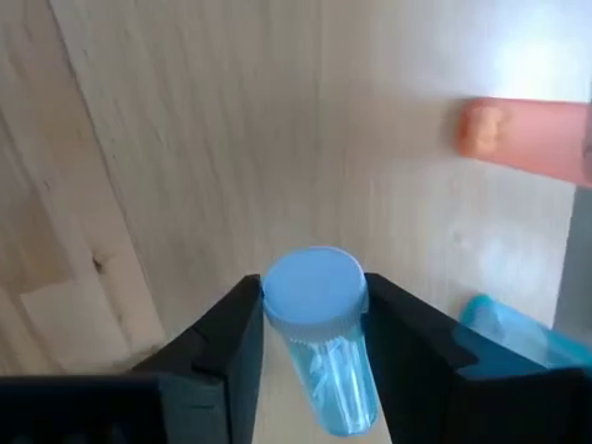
### Estimate the distance between the camera and the pale cap at (316,336). I need it in centimetres. Digits only.
9.3

### Estimate the distance between the camera and the orange-red bottle at (542,142). I need it in centimetres. Digits only.
12.3

### Estimate the distance between the camera and point (365,53). I need it in centimetres. Digits only.
12.0

### Estimate the distance between the camera and point (133,347). I need it in centimetres. Digits only.
28.3

### Estimate the distance between the camera and point (566,58). I need it in centimetres. Digits only.
16.1

### Estimate the distance between the camera and point (61,392). I need it in centimetres. Digits only.
3.4

### Please tell me the depth of point (299,260) as seen from the camera. I need it in centimetres. Digits only.
10.5

### Give the depth of point (313,160) relative to the camera. I need it in centimetres. Digits only.
12.4

